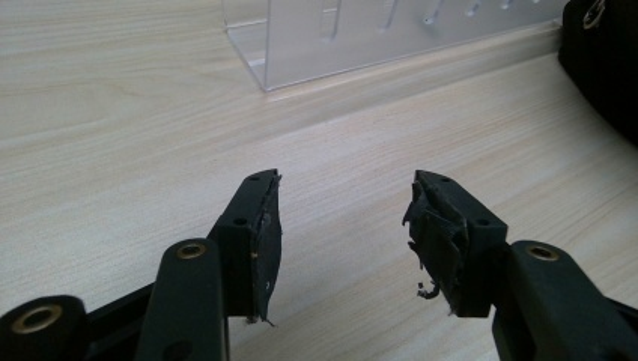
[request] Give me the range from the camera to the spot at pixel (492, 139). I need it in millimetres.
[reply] 204 mm
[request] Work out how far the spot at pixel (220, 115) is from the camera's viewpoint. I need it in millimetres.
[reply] 177 mm
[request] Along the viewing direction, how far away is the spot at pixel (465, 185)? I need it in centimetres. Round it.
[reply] 18 cm
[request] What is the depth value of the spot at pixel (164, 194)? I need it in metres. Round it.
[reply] 0.15 m
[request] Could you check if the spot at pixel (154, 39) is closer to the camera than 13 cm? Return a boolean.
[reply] false
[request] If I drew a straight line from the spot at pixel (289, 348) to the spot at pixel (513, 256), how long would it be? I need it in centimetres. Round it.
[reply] 9 cm
